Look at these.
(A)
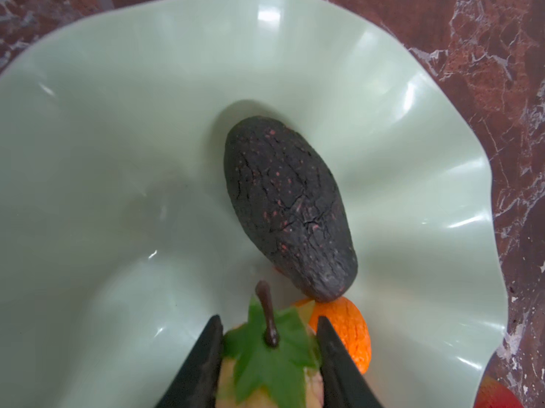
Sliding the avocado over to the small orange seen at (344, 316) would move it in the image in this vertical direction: down.
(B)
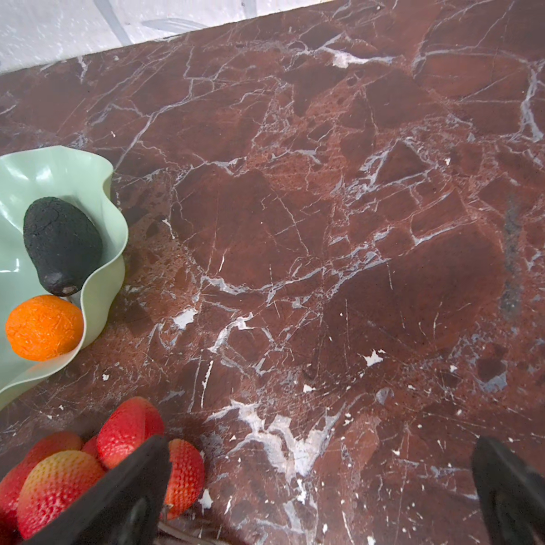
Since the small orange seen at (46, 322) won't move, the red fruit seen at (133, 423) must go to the left in the image to meet it.
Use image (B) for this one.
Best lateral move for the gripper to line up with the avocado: left.
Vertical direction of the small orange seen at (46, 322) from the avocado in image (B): down
